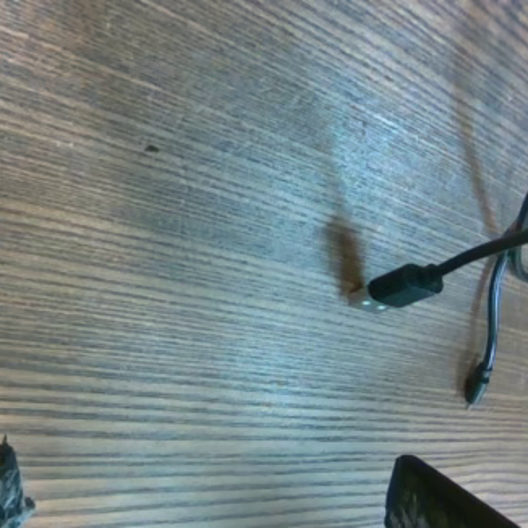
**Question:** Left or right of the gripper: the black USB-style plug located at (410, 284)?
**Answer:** Right

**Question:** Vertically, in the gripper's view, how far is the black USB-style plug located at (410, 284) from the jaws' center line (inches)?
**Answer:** 0.1in up

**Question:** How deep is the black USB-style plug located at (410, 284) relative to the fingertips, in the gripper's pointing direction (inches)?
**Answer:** 3.1in

